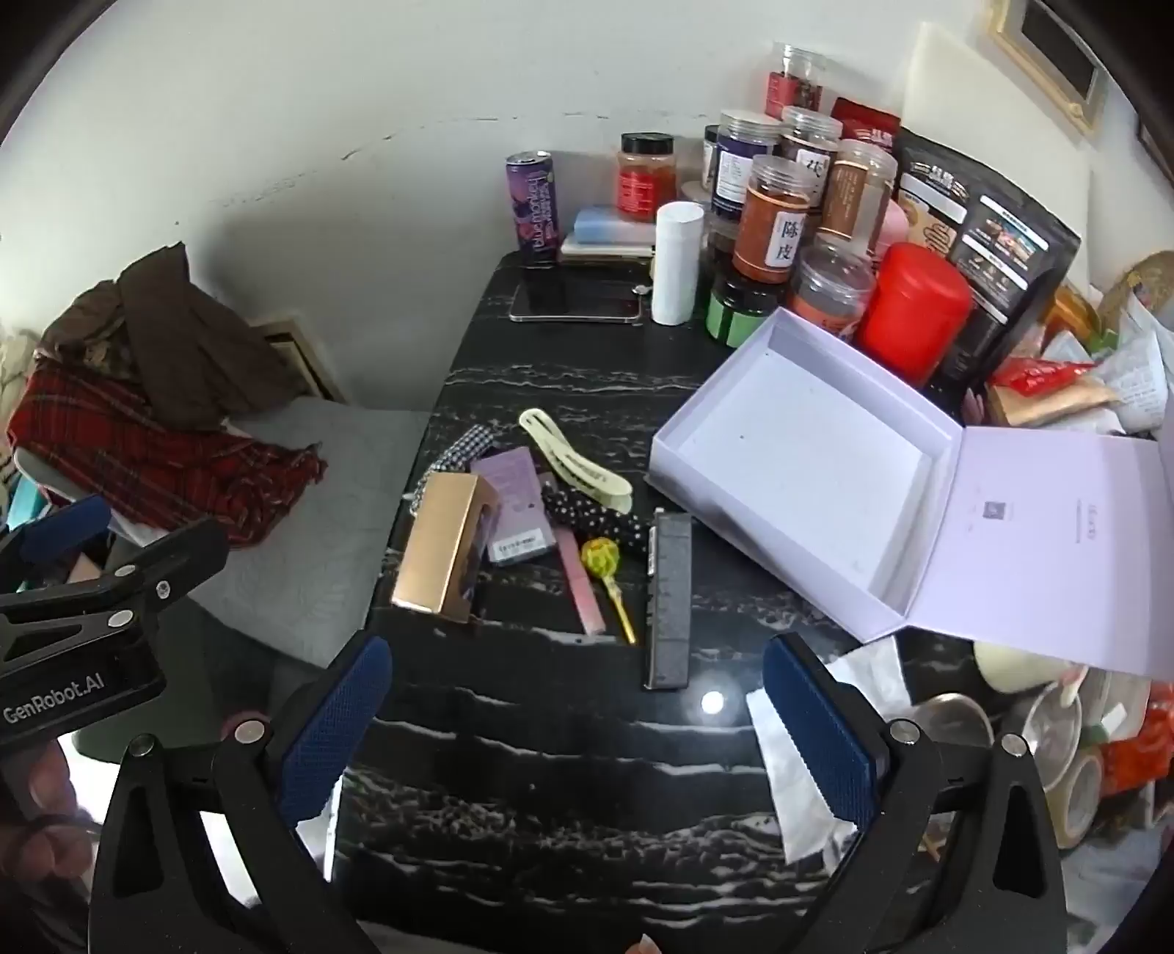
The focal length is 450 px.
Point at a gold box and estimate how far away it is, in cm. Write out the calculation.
Location: (458, 508)
Edges: (410, 533), (483, 553)
Span in pixels = √((483 - 410)² + (553 - 533)²) = 76 px
True span ≈ 5.4 cm
Distance from the camera = focal length · true span / span in pixels = 450 · 5.4 / 76 = 32.0 cm
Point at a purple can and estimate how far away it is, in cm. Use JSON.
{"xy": [527, 170], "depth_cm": 41.4}
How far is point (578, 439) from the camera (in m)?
0.386
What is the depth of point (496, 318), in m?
0.474
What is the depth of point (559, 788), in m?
0.255
